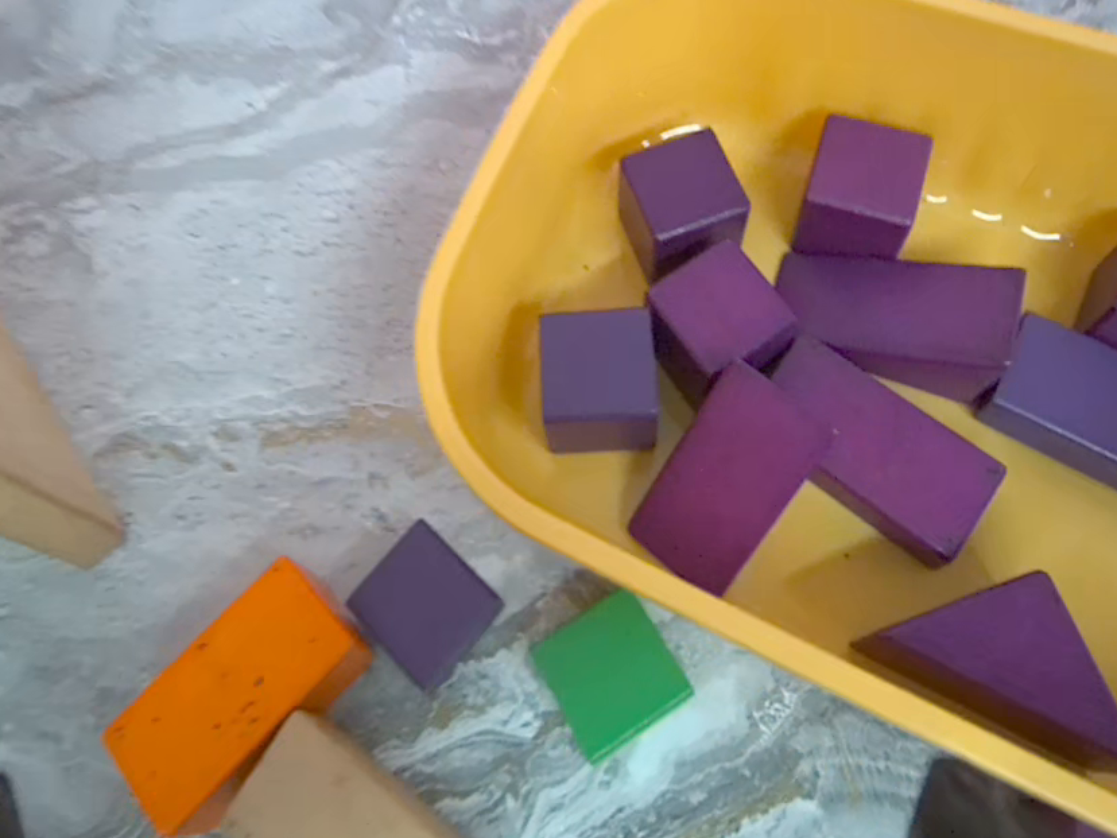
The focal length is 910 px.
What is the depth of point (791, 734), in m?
0.227
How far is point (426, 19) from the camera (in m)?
0.340
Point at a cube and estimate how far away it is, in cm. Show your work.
Location: (423, 605)
Edge pixels: (377, 564), (471, 649)
Size in the image = √((471 - 377)² + (649 - 564)²) = 127 px
True size ≈ 3.2 cm
Distance from the camera = focal length × true size / size in the image = 910 × 3.2 / 127 = 22.9 cm
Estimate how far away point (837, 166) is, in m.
0.256
